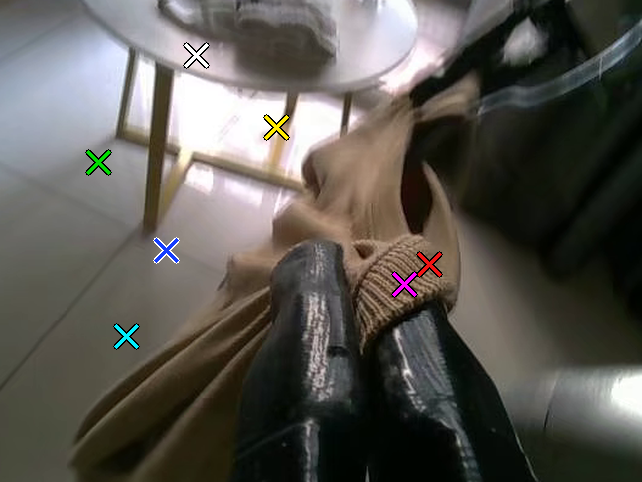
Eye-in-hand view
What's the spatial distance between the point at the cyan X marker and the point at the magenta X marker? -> 87cm
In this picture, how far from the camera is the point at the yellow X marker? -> 125cm
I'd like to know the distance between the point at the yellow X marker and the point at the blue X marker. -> 47cm
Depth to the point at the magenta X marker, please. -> 7cm
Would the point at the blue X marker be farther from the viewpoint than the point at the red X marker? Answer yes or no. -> yes
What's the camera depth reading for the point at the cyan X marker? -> 85cm
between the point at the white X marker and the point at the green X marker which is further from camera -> the point at the green X marker
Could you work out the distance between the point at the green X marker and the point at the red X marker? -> 110cm
